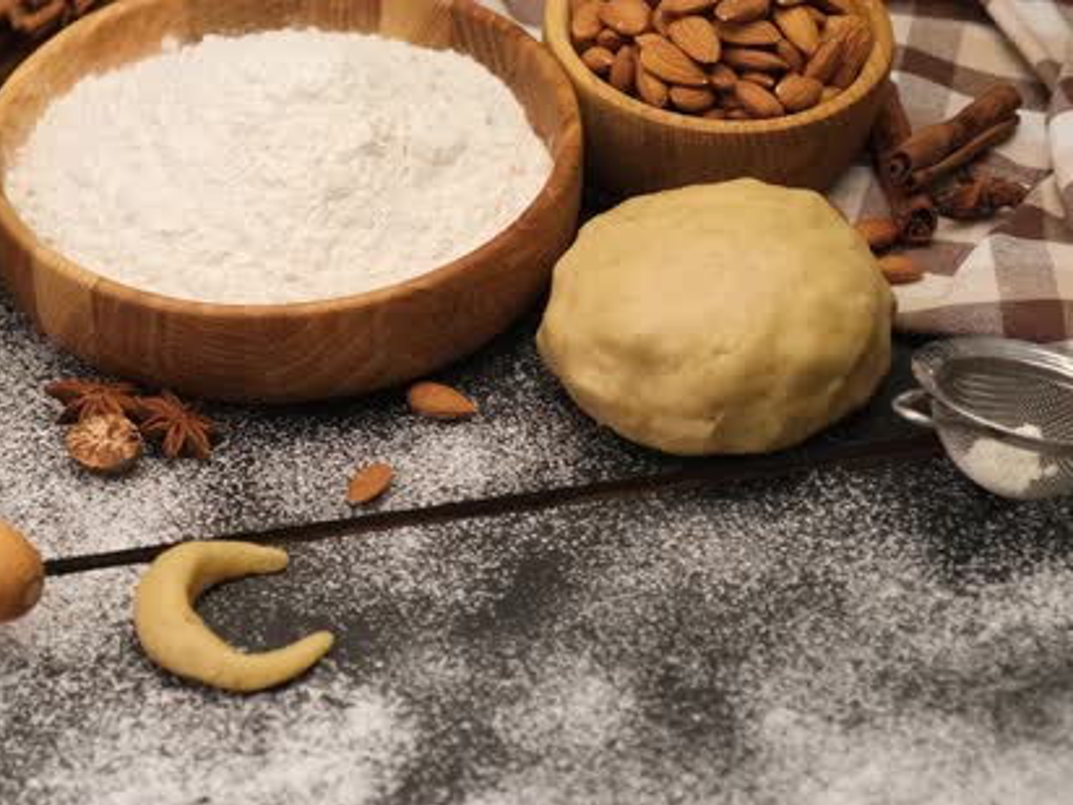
Tell me the distance between the camera and the pile of flour in bowl at (277, 168).
867mm
Estimate the ball of dough at (720, 319)'s real width, not how big it looks in the image.
112mm
Please estimate the real-world length of the star anise at (95, 397), taking its longest visible dimension.
32mm
Quick question, how long is the pile of flour in bowl at (277, 168)?
186mm
Compute the depth of the ball of dough at (720, 319) in camera coordinates.
813mm
